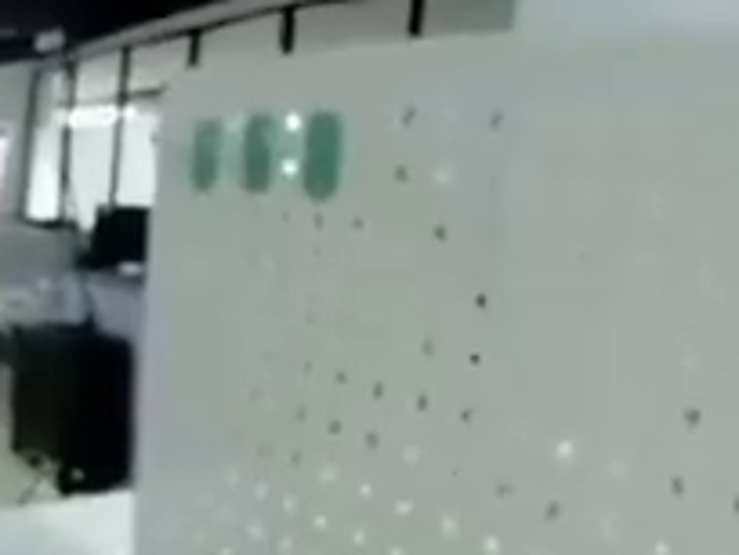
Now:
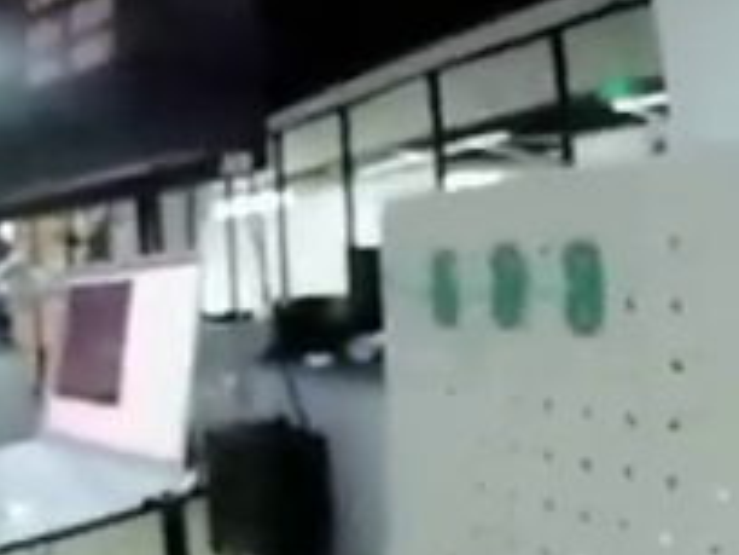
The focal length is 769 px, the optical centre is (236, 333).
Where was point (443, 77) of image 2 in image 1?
[300, 15]
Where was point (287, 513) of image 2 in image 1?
[84, 414]
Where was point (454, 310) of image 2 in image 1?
[212, 174]
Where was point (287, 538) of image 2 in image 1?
[82, 439]
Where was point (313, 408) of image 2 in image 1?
[118, 311]
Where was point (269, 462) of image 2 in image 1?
[72, 363]
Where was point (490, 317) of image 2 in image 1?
[242, 181]
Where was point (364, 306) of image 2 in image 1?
hidden
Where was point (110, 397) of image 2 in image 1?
out of view
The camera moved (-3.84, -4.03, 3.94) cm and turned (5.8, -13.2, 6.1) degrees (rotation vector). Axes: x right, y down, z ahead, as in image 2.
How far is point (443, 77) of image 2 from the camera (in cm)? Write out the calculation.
In image 1: (300, 15)
Lens distortion: too large to triangulate
Depth ≈ 455.6 cm
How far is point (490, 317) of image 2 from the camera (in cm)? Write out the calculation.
In image 1: (242, 181)
Lens distortion: too large to triangulate
Depth ≈ 39.3 cm
